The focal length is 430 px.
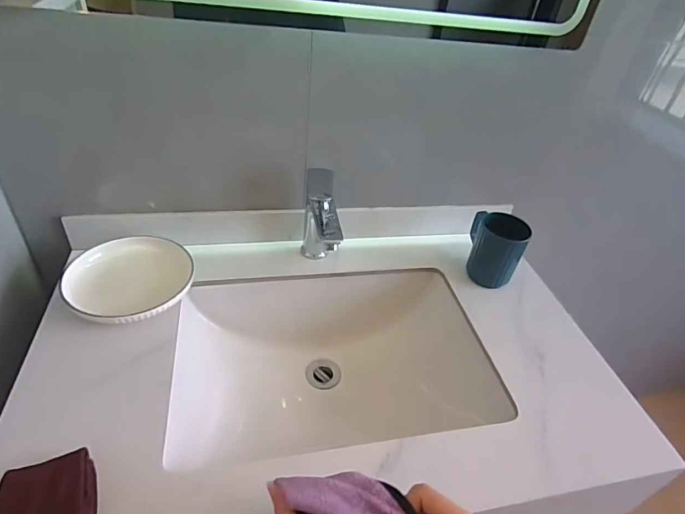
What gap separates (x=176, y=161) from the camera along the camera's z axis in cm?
80.2

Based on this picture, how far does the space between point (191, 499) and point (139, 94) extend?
0.62 metres

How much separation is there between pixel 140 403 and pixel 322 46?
67.9 cm

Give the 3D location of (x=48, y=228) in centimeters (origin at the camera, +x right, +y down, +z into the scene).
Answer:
(-47.5, -4.6, 71.1)

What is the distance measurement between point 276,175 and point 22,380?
20.23 inches

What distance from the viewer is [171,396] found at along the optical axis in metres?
0.55

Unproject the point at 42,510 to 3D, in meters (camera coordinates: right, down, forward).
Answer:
(-0.276, 0.233, 0.409)

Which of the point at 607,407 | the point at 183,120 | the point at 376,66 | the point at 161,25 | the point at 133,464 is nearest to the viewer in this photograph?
the point at 133,464

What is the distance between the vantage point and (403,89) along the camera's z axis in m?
0.90

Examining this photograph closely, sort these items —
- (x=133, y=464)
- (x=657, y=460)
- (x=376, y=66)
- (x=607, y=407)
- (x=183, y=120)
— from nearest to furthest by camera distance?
(x=133, y=464) → (x=657, y=460) → (x=607, y=407) → (x=183, y=120) → (x=376, y=66)

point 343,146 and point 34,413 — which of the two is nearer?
point 34,413

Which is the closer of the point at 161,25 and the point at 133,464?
the point at 133,464

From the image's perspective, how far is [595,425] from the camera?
56.3 cm

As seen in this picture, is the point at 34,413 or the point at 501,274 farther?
the point at 501,274

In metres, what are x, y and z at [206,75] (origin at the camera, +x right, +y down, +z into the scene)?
(-0.238, -0.319, 0.762)

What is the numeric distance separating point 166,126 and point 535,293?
71.3 centimetres

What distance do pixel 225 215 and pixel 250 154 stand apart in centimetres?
16.6

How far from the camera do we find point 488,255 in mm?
723

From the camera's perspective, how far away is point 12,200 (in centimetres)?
65.5

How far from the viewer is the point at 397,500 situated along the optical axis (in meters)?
0.37

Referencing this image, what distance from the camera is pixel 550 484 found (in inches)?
19.48

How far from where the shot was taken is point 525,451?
1.725 ft

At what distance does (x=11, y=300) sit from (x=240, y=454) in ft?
1.41
